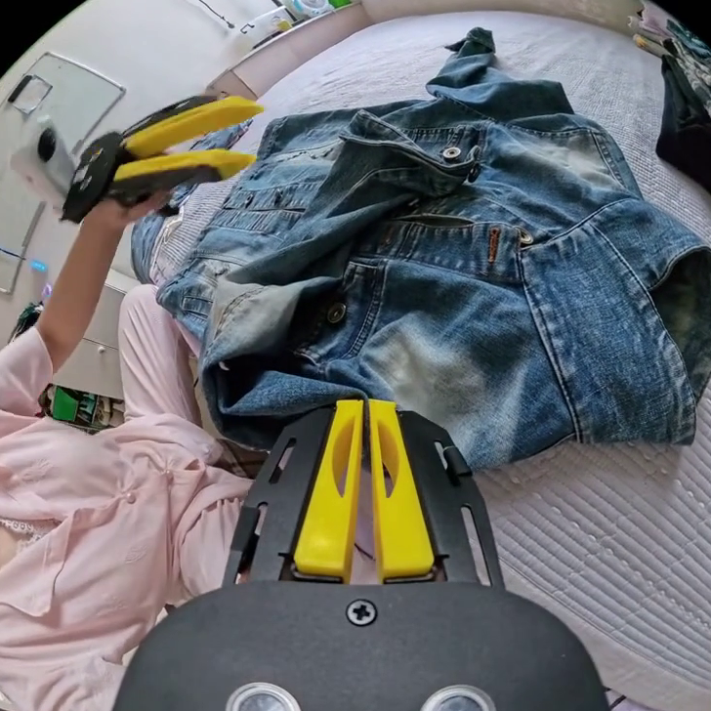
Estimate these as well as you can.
<question>Figure out whether the spot at <598, 302> or the spot at <176, 342> is nearer the camera.</question>
<answer>The spot at <598, 302>.</answer>
<question>Figure out whether the spot at <157, 449> or the spot at <448, 330> is nearer the camera.</question>
<answer>The spot at <448, 330>.</answer>
<question>Figure out whether the spot at <174, 439> or the spot at <460, 391> is nearer the camera.</question>
<answer>The spot at <460, 391>.</answer>
<question>How much distance lies between the spot at <598, 302> and the spot at <215, 226>, point to point (centimeters)?</question>
<answer>60.1 centimetres.</answer>
<question>the depth at the spot at <215, 226> (centimeters)?</question>
<answer>48.5 centimetres.</answer>
<question>Measure the spot at <460, 391> to the spot at <157, 449>, straight line. Answer in centimeters.</question>
<answer>51.3 centimetres.</answer>
